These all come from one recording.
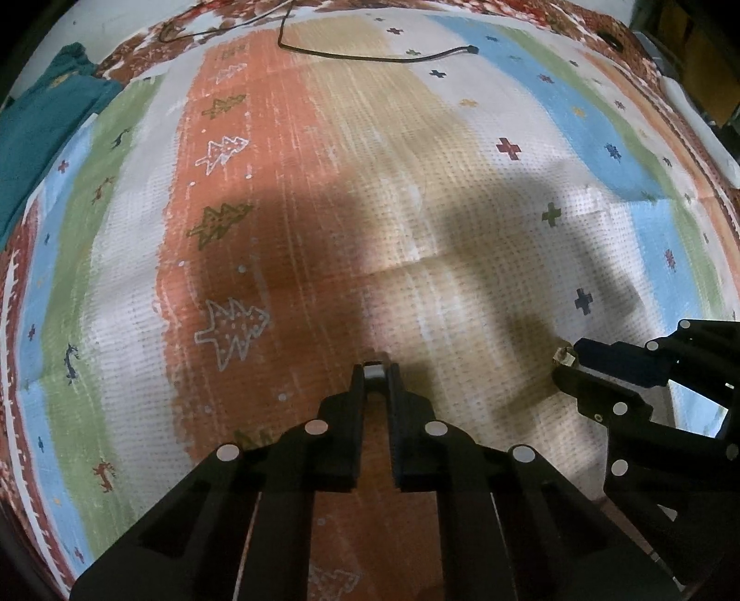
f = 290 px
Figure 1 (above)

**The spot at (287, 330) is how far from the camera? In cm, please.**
Looks like 13cm.

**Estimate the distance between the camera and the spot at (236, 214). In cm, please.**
I'd estimate 14cm.

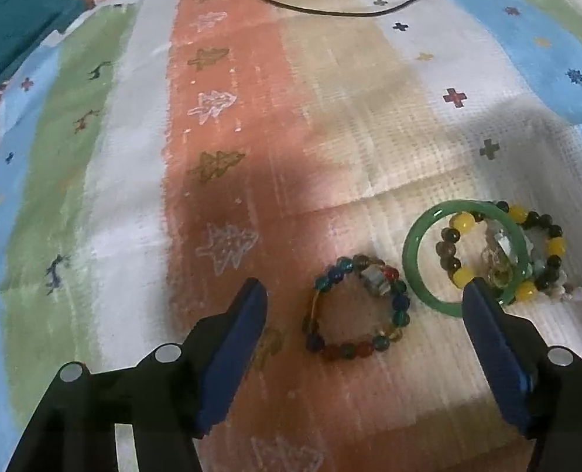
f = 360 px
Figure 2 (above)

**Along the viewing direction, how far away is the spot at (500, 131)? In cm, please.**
About 22cm.

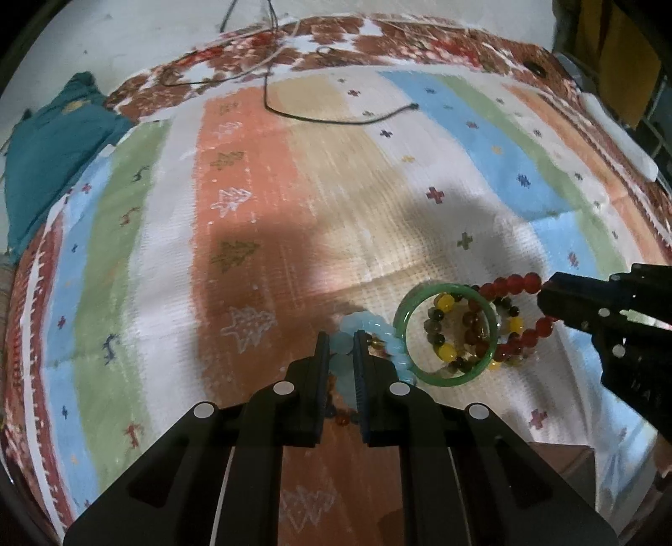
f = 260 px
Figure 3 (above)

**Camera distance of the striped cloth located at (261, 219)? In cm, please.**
22cm, roughly.

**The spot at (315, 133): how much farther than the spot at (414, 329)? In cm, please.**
9cm.

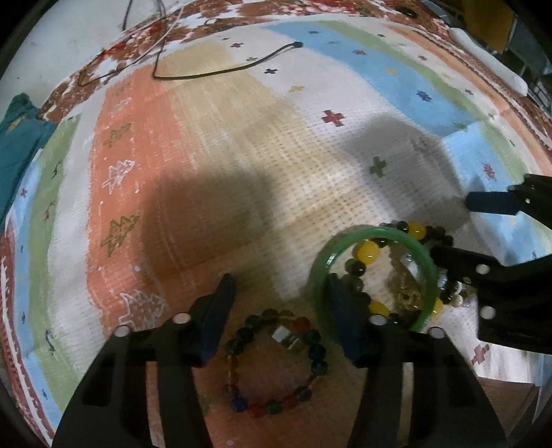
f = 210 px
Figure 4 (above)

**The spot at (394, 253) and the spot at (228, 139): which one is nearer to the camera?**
The spot at (394, 253), I think.

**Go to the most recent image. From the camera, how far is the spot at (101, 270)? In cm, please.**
Roughly 11cm.

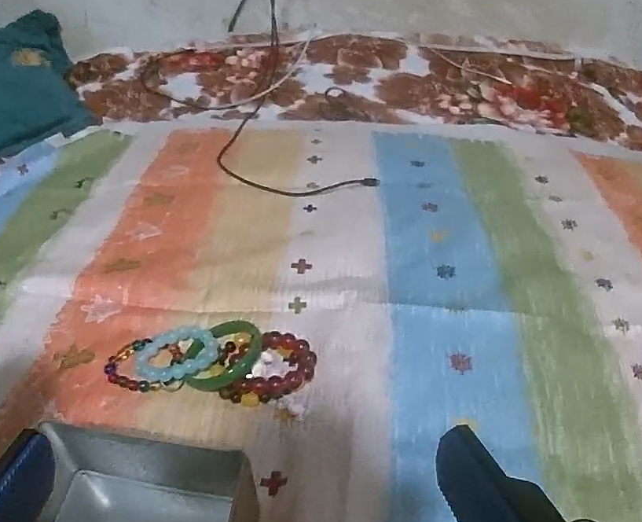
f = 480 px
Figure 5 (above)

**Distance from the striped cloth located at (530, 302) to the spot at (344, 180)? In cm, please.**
Estimated: 28cm.

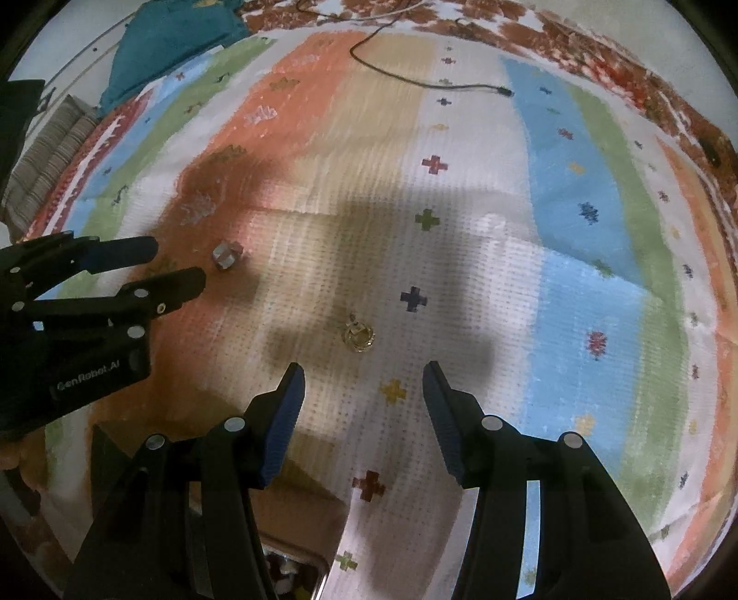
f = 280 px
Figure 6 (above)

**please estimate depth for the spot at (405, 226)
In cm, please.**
Looks like 18cm.

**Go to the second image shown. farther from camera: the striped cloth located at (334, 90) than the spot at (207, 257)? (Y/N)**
Y

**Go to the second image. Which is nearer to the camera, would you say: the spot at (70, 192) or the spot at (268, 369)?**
The spot at (268, 369), by the look of it.

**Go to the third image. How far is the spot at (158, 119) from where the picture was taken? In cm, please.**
Somewhere near 32cm.

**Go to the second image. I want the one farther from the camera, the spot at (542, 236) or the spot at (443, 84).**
That would be the spot at (443, 84).

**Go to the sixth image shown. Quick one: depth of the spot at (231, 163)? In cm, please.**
22cm from the camera.

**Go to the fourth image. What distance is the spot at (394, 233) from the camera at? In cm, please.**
Around 11cm.

